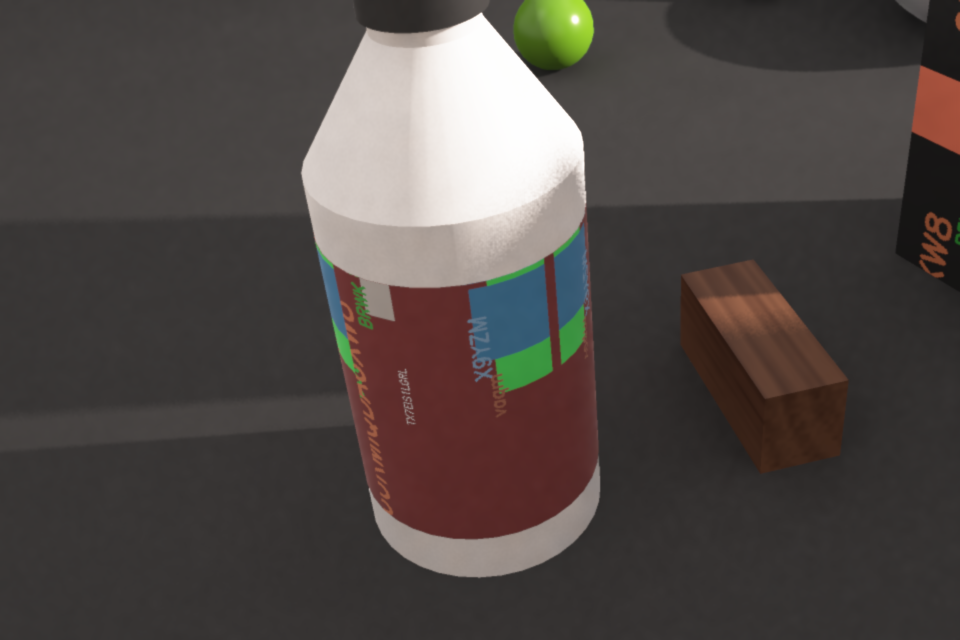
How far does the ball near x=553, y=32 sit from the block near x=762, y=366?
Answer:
Roughly 27.3 centimeters.
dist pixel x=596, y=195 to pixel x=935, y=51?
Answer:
Roughly 14.9 centimeters.
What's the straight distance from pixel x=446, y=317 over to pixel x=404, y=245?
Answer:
Roughly 2.1 centimeters.
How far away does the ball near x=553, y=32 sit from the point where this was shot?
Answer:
Roughly 55.1 centimeters.
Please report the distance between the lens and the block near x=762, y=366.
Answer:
Roughly 32.9 centimeters.
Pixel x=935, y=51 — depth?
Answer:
Roughly 36.7 centimeters.
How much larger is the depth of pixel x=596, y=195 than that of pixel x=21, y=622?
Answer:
Roughly 15.7 centimeters.
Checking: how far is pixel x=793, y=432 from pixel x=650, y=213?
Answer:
Roughly 15.2 centimeters.
